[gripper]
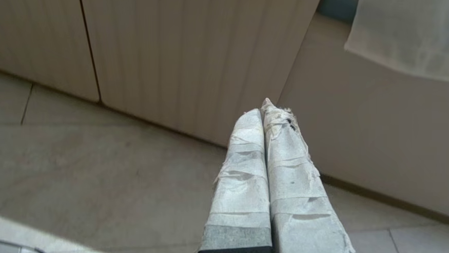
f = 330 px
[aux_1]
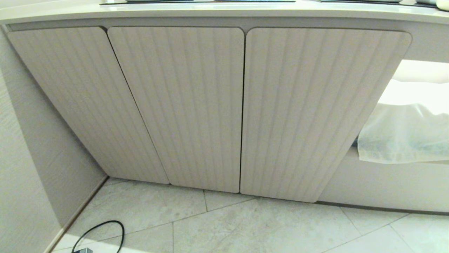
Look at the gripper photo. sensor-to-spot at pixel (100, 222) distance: 0.729 m.
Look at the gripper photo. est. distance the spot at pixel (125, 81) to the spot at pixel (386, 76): 0.556 m.
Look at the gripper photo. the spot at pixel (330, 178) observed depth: 0.860 m.
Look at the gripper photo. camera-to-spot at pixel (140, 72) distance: 0.739 m.
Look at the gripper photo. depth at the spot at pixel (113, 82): 0.799 m.
